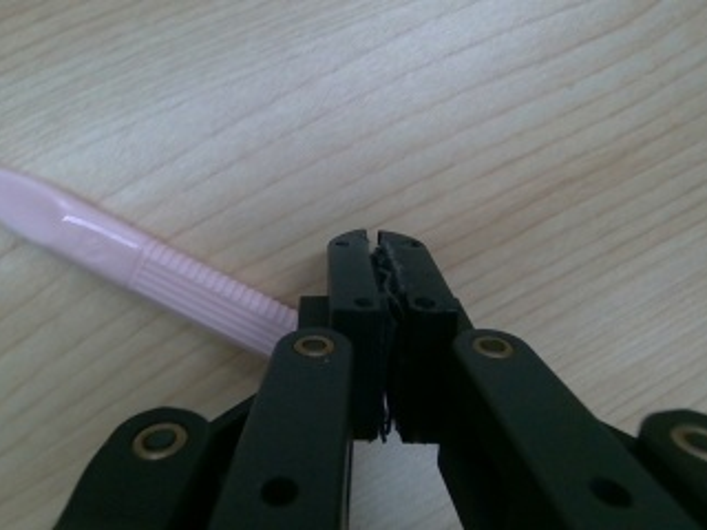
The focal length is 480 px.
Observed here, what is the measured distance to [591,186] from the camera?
4.82 inches

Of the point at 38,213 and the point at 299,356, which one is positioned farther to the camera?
the point at 38,213

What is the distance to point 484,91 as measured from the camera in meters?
0.116

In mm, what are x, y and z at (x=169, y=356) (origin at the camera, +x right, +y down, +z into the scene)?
(-41, 21, 105)

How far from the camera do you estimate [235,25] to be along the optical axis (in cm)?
10.3

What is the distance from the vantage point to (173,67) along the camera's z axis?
0.332 feet

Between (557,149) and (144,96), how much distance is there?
0.320ft

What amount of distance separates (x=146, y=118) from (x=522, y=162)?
3.45 inches

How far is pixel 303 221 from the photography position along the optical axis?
0.109m

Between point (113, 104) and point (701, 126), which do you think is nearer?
point (113, 104)

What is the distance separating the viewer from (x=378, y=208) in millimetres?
112

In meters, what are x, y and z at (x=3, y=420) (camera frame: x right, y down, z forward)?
(-0.076, 0.034, 0.098)

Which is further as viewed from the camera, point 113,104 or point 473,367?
point 113,104

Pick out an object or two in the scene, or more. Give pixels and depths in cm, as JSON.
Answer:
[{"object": "pale pink toothbrush", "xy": [93, 248], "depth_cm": 9.9}]

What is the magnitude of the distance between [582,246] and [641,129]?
0.033 m

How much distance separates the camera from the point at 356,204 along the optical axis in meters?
0.111

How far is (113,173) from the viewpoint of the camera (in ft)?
0.328
